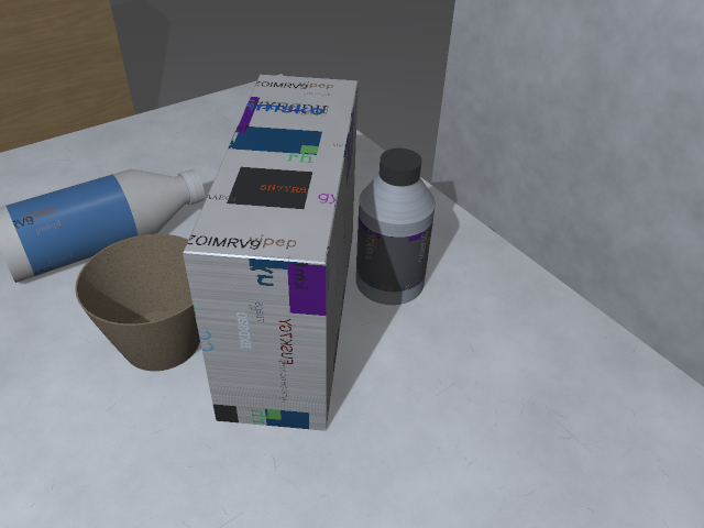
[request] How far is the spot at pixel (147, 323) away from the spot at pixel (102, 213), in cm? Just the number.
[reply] 15
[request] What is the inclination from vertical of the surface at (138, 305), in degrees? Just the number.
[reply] 15
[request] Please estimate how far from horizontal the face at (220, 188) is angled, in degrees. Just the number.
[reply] 0
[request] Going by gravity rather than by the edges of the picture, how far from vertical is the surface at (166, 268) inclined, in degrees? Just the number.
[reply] 14
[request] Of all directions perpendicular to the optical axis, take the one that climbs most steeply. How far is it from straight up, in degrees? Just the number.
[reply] 42
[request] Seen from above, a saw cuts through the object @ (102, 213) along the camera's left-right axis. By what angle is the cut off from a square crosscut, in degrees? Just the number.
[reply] 56
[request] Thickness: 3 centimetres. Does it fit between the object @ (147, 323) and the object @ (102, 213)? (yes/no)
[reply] Yes.
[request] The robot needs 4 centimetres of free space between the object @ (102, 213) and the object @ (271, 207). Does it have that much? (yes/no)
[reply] Yes.
